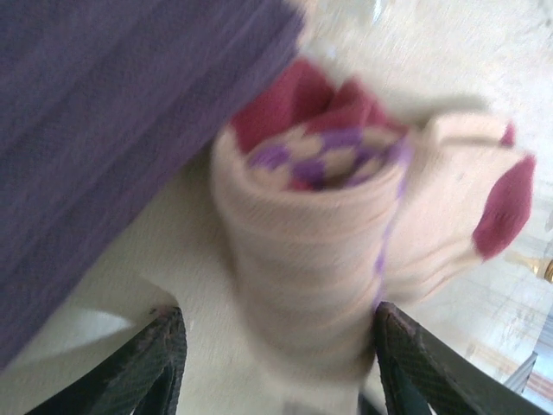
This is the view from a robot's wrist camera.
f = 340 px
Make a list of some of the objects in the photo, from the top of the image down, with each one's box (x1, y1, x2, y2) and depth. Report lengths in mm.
1. dark purple cloth: [0, 0, 302, 370], 58 mm
2. beige sock: [385, 113, 535, 302], 159 mm
3. beige sock: [212, 127, 407, 384], 81 mm

